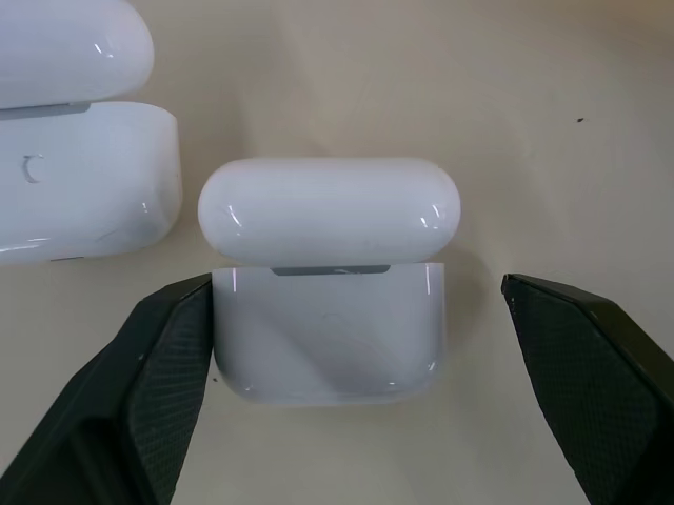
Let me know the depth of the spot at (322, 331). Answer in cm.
The camera is 8 cm from the spot at (322, 331).
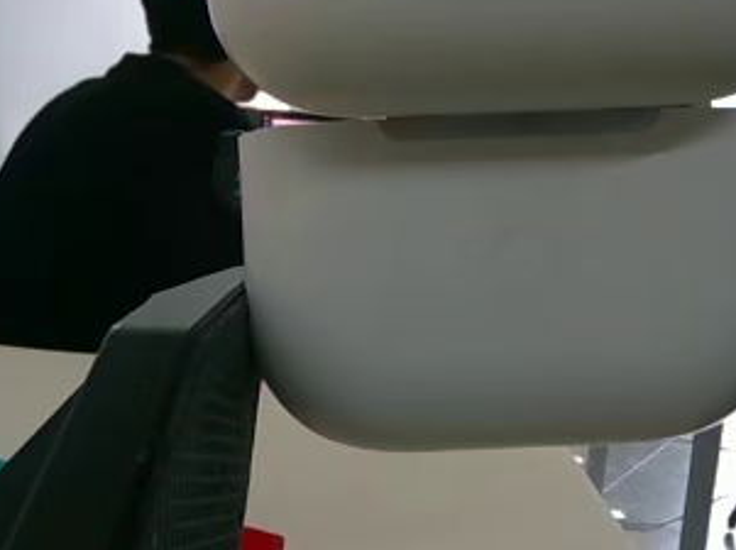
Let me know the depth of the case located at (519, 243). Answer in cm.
The camera is 9 cm from the case located at (519, 243).
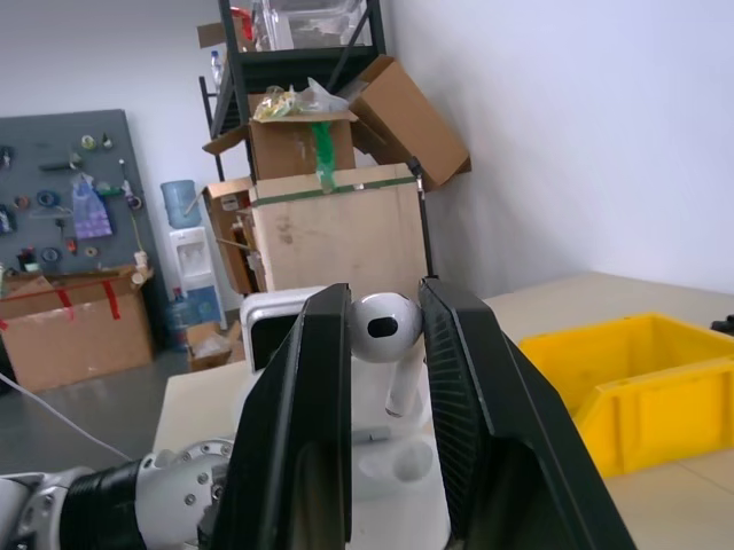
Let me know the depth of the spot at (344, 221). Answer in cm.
The camera is 112 cm from the spot at (344, 221).
